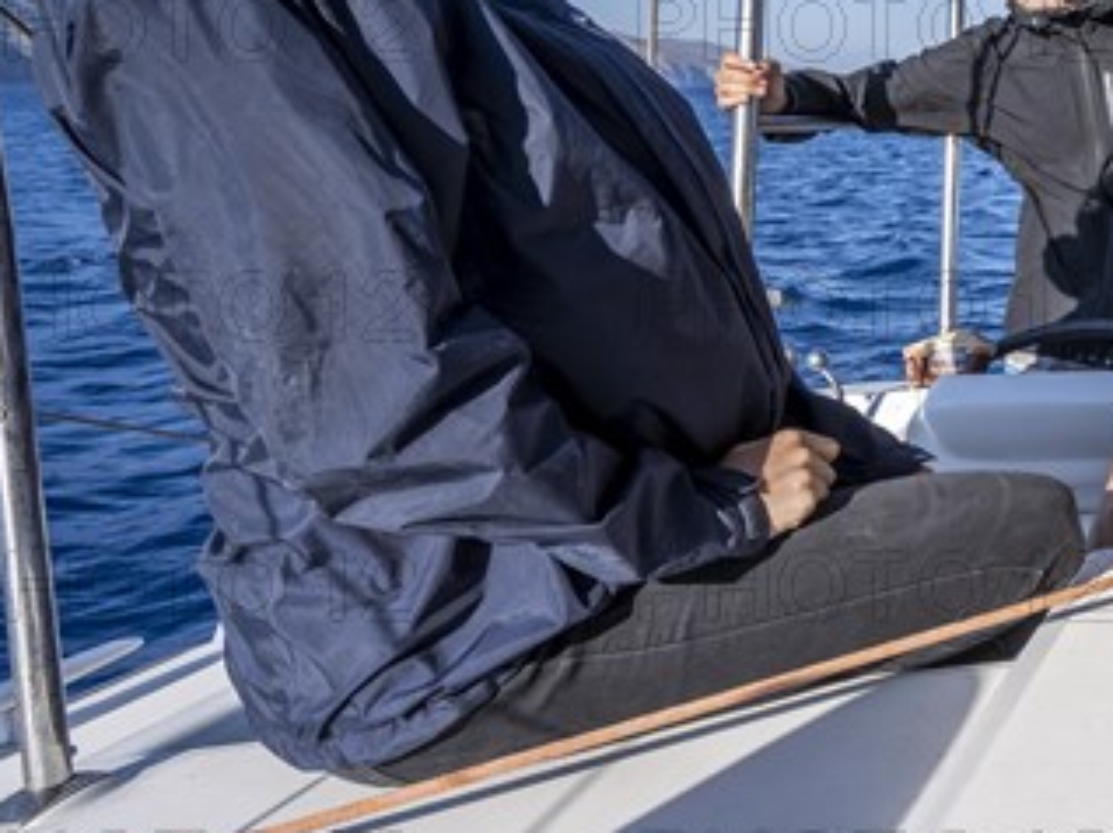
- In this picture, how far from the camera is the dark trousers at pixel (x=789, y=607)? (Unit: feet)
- 5.9 feet
